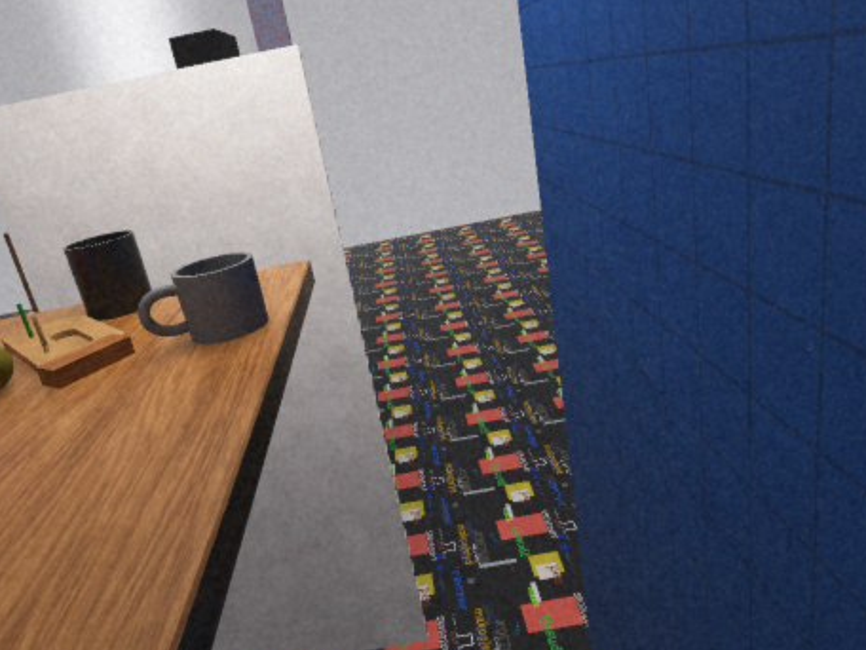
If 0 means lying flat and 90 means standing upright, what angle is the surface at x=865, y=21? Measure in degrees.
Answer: 90
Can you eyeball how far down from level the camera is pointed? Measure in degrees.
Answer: 20
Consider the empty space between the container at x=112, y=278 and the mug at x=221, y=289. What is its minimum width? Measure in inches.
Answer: 6
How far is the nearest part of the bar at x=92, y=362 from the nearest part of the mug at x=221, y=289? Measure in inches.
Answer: 1
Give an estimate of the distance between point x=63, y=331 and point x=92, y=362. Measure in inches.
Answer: 5
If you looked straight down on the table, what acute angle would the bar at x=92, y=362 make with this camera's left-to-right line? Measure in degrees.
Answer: 58
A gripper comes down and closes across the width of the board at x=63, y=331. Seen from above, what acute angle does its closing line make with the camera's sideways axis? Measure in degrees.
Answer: 41
